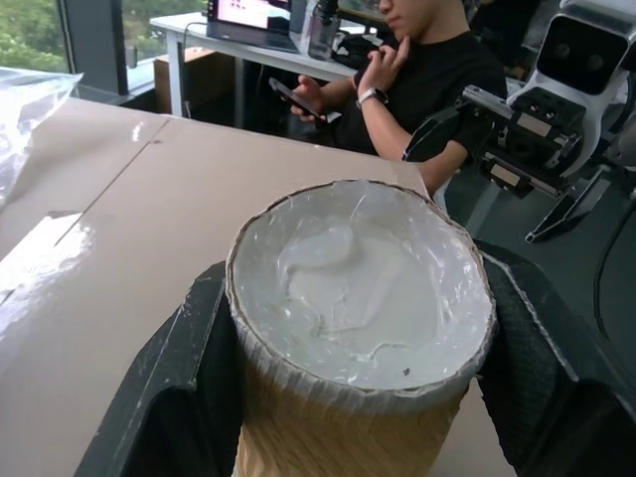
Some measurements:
**Question:** Which has the lower depth value, point (489, 159) or point (351, 424)?
**Answer:** Point (351, 424) is closer.

**Question:** For this image, determine the depth of the person at (426, 70).
**Answer:** Close to 89.6 cm.

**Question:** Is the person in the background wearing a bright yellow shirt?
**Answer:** No, the person's shirt is black.

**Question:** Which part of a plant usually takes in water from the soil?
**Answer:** The roots usually take in water from the soil.

**Question:** Depth of point (397, 195) from the viewer?
**Answer:** The camera is 9.0 cm from point (397, 195).

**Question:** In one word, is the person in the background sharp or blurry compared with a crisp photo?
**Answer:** Blurry

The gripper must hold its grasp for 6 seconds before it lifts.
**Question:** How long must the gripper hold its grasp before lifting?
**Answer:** 6 seconds

**Question:** From the person at (426, 70), how far is point (217, 341)?
**Answer:** Just about 96.1 cm.

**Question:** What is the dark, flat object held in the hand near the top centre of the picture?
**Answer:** It is a mobile phone.

